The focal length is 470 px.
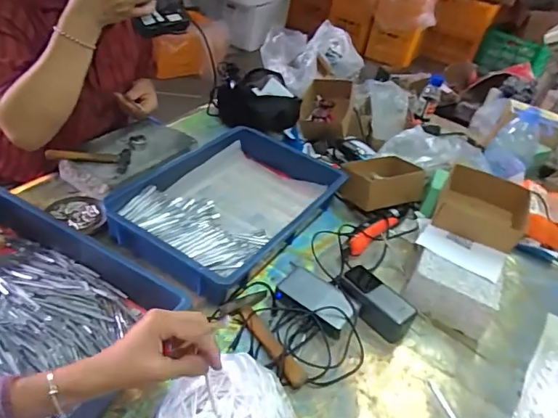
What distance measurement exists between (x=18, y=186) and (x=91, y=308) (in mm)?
375

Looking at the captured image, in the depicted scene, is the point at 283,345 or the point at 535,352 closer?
the point at 283,345

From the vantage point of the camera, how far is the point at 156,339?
452mm

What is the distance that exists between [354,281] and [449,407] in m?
0.229

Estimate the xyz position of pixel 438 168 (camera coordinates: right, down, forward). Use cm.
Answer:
(34.4, -8.7, 101.1)

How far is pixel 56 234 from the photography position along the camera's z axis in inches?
29.34

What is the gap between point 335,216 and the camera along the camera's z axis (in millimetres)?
987

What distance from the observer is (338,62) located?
141.5 cm

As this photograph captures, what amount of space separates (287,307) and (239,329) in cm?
8.5

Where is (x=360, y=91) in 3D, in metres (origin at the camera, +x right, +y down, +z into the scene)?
(0.215, -0.311, 1.235)

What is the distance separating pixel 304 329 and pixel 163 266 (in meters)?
0.247

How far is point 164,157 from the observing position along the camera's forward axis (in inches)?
36.74

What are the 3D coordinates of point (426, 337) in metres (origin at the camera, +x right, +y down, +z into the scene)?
(0.242, 0.211, 0.769)

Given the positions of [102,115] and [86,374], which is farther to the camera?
[102,115]

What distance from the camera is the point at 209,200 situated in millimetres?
926

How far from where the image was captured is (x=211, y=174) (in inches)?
38.96

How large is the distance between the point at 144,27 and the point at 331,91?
1.848 ft

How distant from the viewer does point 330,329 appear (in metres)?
0.735

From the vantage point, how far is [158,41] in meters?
2.147

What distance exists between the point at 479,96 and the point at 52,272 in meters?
2.143

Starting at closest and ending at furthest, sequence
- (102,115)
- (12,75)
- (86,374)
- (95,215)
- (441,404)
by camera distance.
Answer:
(86,374), (441,404), (12,75), (95,215), (102,115)

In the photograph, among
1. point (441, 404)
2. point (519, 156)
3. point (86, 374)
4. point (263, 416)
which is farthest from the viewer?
point (519, 156)

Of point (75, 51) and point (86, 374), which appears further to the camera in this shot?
point (75, 51)
